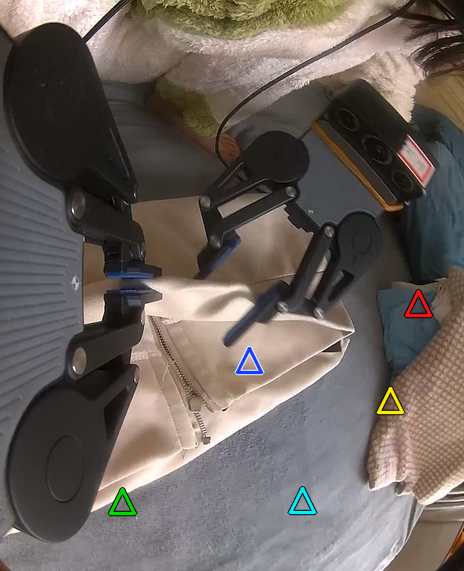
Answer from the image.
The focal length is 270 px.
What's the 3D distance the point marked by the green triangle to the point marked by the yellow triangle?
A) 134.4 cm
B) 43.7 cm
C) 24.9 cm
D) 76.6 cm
B
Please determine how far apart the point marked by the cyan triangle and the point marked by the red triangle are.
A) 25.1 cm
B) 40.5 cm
B
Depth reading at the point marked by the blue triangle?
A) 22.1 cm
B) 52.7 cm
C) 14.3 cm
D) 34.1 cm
A
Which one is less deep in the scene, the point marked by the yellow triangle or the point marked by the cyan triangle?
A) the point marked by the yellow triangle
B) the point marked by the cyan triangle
B
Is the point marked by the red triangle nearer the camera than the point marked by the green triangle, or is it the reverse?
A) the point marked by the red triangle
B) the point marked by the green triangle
B
